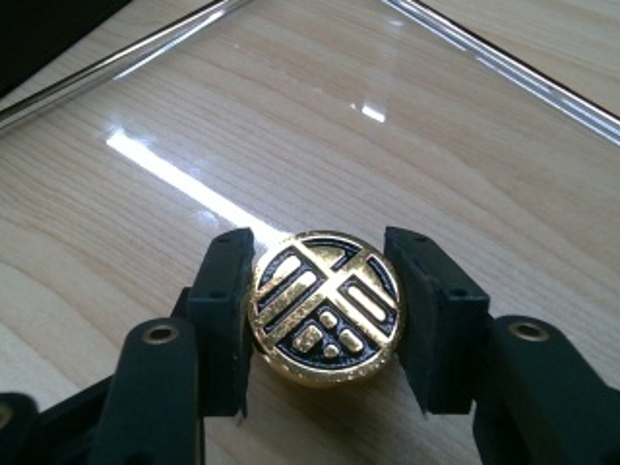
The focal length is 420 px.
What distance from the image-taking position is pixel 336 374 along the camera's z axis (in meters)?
0.08

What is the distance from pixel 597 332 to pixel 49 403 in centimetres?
14.3

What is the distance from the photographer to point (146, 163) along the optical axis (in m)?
0.14

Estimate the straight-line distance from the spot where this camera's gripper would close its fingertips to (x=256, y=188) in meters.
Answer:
0.03

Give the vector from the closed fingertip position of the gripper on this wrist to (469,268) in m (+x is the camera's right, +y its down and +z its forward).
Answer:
(0.044, 0.004, 0.011)

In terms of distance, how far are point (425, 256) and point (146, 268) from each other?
78 millimetres

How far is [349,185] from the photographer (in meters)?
0.14

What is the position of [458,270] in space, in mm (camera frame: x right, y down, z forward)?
(27, 7, 80)

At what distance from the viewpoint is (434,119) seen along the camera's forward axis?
0.15m

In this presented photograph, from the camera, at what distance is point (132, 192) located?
13.1cm

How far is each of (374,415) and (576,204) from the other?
92 millimetres

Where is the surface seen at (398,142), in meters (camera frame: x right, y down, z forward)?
(0.030, -0.031, 0.145)

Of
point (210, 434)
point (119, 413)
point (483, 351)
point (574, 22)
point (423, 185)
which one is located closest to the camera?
point (119, 413)

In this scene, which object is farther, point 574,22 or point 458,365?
point 574,22

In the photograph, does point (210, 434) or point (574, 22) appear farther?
point (574, 22)

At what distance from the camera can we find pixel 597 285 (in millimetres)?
123

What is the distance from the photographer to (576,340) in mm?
116

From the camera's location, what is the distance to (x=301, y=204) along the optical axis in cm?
13.1

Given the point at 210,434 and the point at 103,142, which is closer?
the point at 210,434

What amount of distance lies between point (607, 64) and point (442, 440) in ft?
0.51

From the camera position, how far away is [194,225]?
0.13 metres

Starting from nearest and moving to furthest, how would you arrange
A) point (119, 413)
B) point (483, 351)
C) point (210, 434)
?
point (119, 413), point (483, 351), point (210, 434)

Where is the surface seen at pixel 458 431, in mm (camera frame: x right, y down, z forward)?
(36, 48, 104)

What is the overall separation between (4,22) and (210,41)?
2.80 inches

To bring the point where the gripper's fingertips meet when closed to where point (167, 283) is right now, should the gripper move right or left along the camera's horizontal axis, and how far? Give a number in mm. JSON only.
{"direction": "left", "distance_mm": 42}

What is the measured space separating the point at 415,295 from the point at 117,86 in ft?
0.44

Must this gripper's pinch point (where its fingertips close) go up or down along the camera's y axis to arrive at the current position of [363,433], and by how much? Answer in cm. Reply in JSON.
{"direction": "down", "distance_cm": 4.2}
